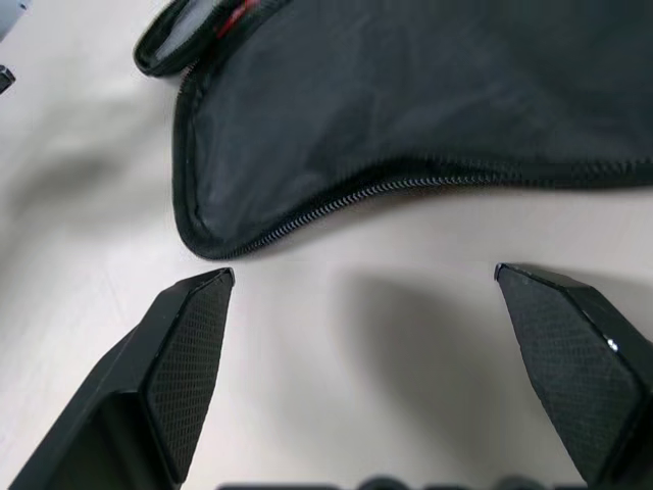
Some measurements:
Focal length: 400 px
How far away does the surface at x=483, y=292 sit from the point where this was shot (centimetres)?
It's 10.8 cm away.
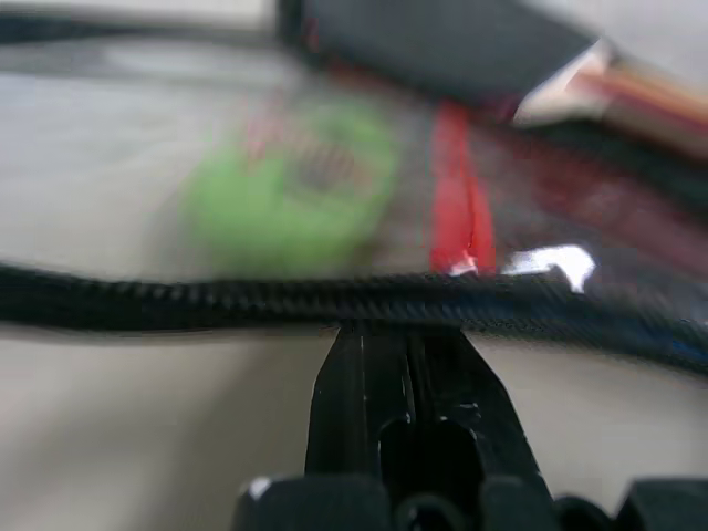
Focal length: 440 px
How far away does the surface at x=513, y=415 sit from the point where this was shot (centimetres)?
It's 6.2 cm away.
